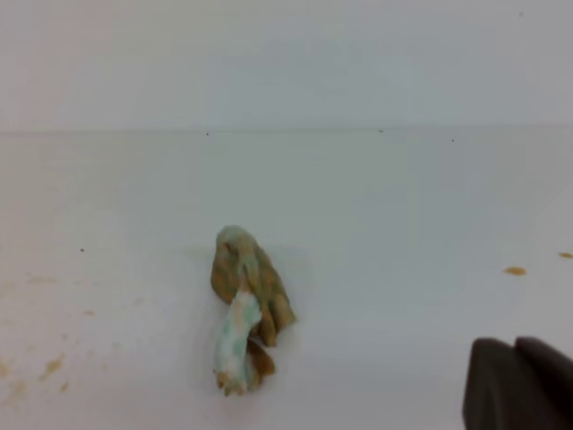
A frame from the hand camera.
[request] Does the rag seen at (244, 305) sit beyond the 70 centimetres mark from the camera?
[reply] nope
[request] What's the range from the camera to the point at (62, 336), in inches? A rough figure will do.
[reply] That's 14 inches.
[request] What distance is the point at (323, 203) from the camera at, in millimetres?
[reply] The camera is 483 millimetres from the point at (323, 203).
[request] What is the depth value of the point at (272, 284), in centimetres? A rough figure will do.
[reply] Depth: 36 centimetres.
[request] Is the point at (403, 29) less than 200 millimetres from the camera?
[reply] nope
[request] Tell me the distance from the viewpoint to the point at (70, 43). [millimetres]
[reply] I'd estimate 545 millimetres.
